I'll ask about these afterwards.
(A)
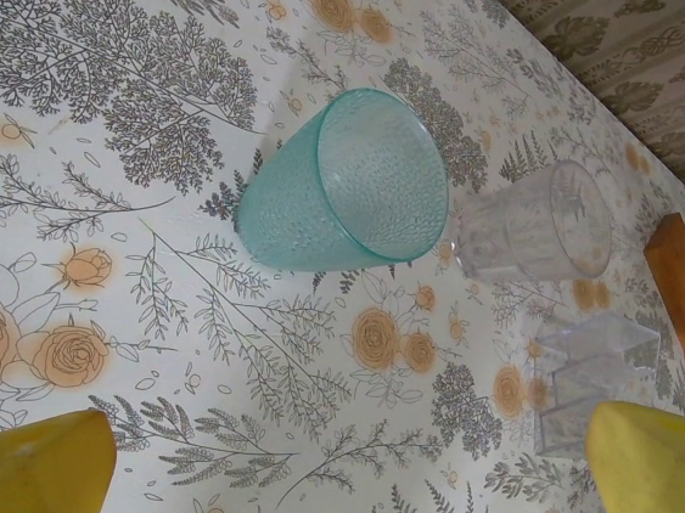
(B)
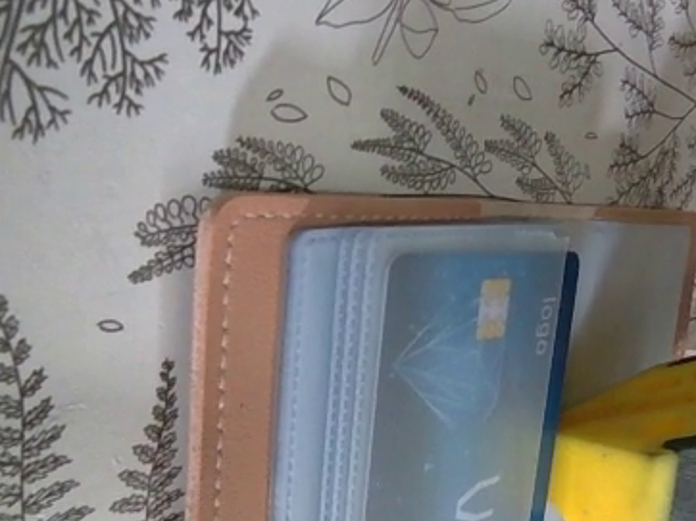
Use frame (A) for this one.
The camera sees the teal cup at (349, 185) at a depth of 0.268 metres.
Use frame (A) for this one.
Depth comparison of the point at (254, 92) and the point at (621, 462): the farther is the point at (254, 92).
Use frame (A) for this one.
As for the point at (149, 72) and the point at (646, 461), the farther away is the point at (149, 72).
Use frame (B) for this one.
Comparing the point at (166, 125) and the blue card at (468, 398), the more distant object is the blue card at (468, 398).
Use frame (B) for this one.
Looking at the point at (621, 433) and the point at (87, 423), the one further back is the point at (621, 433).
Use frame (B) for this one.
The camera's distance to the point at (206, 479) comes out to 0.106 metres.
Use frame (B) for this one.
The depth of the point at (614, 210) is 0.176 metres.
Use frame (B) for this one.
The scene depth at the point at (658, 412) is 0.151 metres.
